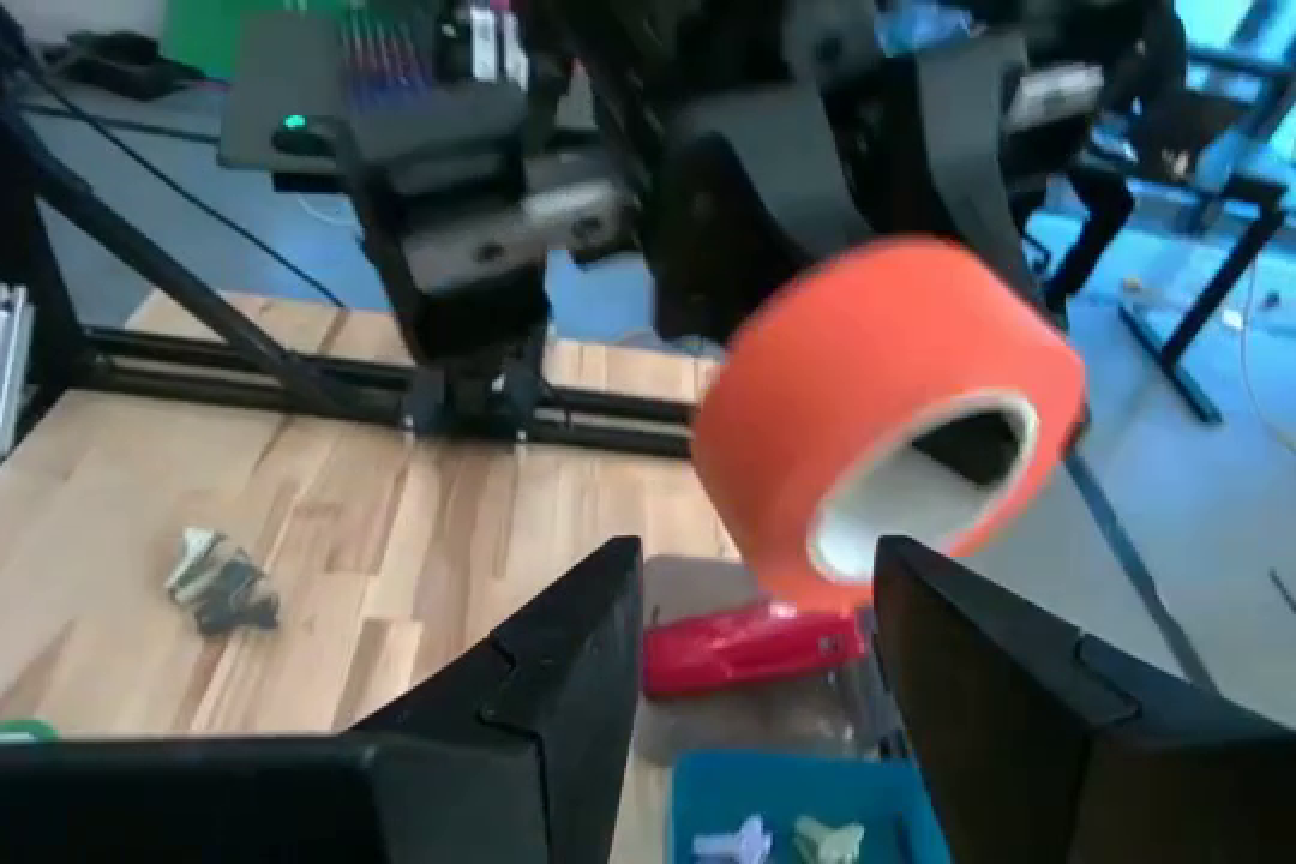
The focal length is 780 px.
Planning a pinch grasp: is the orange roll at (891, 346) narrower than the 3 centimetres finger gap? Return a boolean.
False

Checking: how far is the orange roll at (891, 346) from my camera right now, in centimeters? Reply in plain English.
Around 10.9 centimetres.

